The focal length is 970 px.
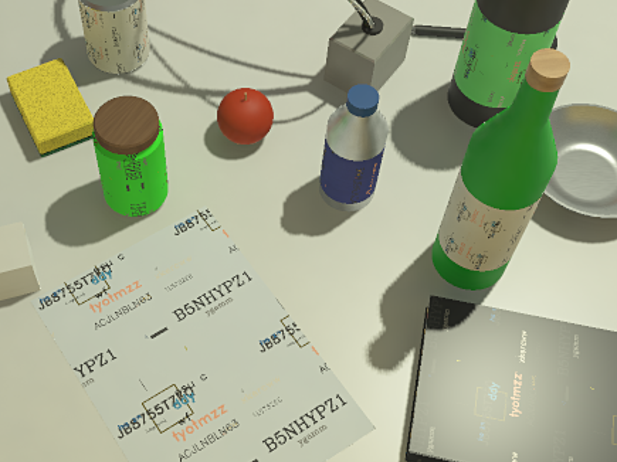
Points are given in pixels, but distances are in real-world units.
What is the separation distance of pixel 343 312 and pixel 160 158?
0.240 m

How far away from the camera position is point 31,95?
3.482 ft

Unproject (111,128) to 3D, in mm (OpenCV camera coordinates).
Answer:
(-190, -99, 925)

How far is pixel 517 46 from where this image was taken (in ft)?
3.271

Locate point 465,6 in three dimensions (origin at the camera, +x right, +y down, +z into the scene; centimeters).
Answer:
(19.1, -27.5, 121.3)

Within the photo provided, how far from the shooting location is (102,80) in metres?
1.117

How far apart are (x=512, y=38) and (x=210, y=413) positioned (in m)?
0.474

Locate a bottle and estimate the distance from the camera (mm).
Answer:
(501, 180), 845 mm

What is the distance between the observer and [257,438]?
2.970ft

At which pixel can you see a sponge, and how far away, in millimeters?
[51, 106], 1055 millimeters

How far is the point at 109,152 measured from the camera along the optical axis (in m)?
0.930

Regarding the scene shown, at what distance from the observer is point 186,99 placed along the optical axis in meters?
1.110

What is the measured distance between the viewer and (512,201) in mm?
866

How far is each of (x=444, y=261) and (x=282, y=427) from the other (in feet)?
0.767

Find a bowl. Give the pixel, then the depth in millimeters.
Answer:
(603, 162), 1096 millimeters

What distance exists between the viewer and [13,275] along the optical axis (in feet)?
3.049
